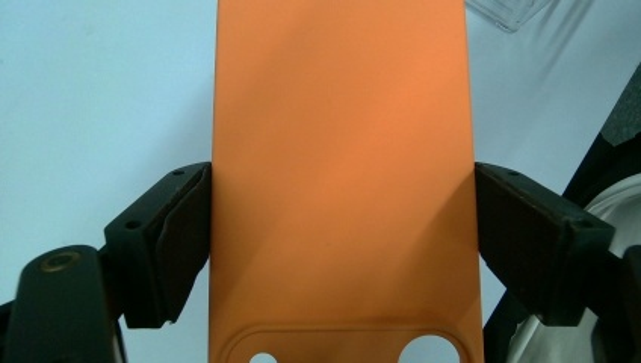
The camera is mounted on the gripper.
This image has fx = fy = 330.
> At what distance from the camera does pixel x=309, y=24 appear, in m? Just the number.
0.088
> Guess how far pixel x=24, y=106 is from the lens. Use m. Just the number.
0.231
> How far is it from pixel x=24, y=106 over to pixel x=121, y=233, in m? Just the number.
0.250
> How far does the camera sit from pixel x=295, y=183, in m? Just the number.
0.083
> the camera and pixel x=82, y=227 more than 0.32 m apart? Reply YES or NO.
NO
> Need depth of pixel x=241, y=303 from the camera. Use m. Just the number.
0.083
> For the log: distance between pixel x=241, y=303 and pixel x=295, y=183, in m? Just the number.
0.033
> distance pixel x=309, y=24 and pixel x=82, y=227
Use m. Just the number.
0.223
